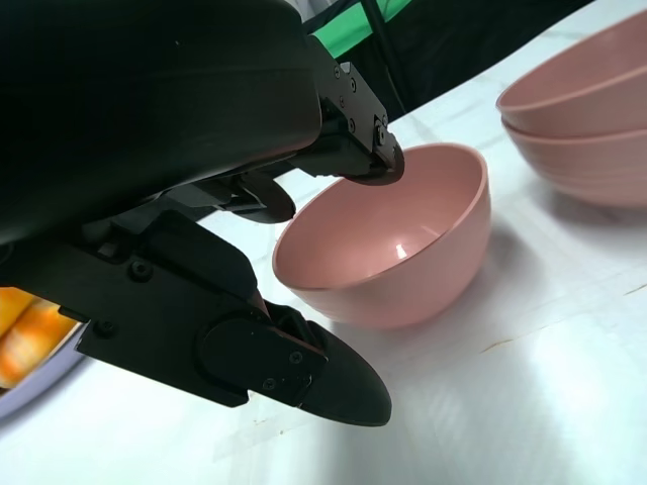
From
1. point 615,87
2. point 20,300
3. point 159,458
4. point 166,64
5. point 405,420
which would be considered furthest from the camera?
point 20,300

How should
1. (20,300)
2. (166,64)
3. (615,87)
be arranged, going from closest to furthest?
(166,64), (615,87), (20,300)

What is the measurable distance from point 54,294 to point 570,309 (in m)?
0.181

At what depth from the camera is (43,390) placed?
35.1 centimetres

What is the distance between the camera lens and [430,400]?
0.169 metres

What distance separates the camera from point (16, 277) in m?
0.071

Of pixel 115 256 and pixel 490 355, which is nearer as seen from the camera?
pixel 115 256

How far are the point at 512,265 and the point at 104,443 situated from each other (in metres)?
0.276

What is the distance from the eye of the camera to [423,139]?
1.282 feet

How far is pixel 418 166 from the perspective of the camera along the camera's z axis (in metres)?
0.237

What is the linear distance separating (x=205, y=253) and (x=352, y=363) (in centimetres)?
5.0

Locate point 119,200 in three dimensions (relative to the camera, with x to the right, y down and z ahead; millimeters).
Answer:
(-33, -7, 63)

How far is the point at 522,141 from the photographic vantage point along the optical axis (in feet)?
0.602

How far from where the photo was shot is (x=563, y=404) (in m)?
0.141

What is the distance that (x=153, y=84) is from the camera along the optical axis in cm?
5.9

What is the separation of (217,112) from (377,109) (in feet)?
0.267

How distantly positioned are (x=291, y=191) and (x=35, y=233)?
0.409 metres

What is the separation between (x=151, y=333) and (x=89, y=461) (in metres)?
0.241

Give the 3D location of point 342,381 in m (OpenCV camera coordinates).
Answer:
(0.004, 0.037, 0.105)

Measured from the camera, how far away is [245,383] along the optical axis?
0.309 feet

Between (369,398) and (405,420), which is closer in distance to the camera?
(369,398)

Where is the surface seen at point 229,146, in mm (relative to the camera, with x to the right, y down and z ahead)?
(-17, -17, 70)
